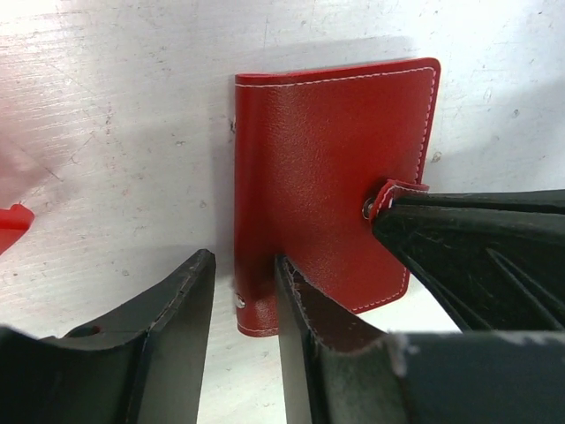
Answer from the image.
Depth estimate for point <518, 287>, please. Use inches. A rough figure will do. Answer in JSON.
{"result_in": 5}
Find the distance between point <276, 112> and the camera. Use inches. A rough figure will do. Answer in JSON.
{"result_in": 5}
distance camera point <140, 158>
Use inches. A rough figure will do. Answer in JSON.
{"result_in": 5}
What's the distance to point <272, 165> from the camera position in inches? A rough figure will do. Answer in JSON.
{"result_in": 5}
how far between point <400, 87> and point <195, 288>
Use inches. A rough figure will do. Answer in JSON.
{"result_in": 4}
